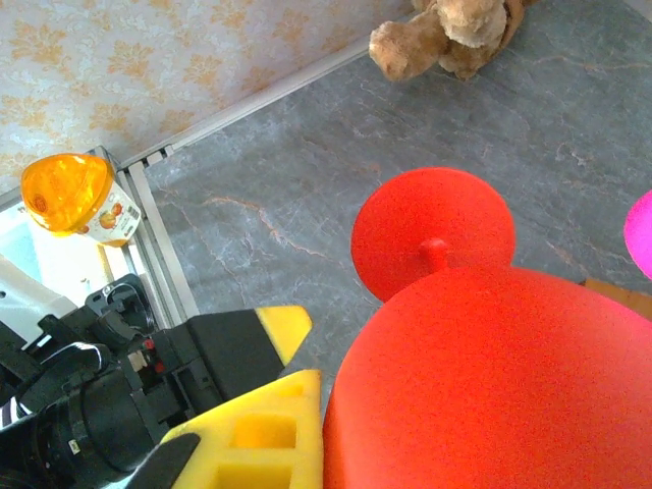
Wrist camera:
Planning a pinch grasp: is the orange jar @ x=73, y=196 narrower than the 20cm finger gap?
yes
